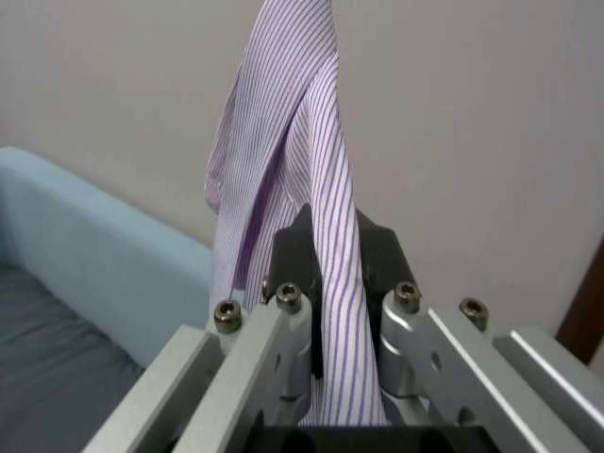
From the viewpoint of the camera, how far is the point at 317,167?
0.125 meters

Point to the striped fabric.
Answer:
(342, 276)

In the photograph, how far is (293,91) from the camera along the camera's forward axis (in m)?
0.146

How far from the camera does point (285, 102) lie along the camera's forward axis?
5.81 inches
